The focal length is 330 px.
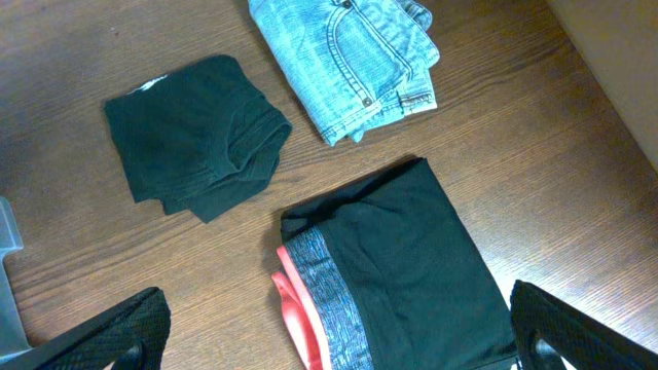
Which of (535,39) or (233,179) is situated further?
(535,39)

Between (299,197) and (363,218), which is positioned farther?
(299,197)

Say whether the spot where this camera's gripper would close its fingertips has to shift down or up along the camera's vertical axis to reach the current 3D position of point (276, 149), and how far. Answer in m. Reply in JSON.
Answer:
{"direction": "up", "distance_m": 0.071}

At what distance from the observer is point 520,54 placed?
0.402 m

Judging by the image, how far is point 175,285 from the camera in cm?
34.2

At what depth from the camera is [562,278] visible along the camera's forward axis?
35.8 centimetres

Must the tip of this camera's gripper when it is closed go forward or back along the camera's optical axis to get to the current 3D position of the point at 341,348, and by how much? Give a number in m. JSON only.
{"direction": "forward", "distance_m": 0.198}

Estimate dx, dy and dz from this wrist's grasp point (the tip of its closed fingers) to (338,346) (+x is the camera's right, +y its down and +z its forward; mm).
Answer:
(11, 108, 197)

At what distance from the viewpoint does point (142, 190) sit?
1.092 ft

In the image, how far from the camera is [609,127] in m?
0.390

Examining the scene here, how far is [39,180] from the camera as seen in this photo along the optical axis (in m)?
0.355

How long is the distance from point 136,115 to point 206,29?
136 mm

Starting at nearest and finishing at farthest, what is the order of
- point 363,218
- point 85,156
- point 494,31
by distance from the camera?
point 363,218 < point 85,156 < point 494,31

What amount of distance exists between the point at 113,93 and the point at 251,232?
22.5 centimetres

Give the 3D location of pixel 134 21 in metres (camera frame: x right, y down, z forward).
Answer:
(-0.228, -0.194, 0.393)

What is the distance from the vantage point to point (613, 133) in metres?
0.389

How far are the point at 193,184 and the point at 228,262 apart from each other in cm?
8.8

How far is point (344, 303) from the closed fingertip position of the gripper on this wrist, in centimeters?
21.9

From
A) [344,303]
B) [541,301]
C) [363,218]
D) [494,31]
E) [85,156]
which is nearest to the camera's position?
[541,301]

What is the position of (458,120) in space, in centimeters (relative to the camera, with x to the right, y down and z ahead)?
(15.2, -7.3, 38.5)

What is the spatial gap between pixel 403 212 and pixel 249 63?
0.244m

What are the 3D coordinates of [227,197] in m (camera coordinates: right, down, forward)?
(-0.102, 0.014, 0.348)

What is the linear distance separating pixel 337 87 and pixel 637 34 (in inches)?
12.66

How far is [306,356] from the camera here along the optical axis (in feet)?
1.008

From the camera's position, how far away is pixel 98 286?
33.9 cm

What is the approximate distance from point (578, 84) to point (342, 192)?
31.6cm
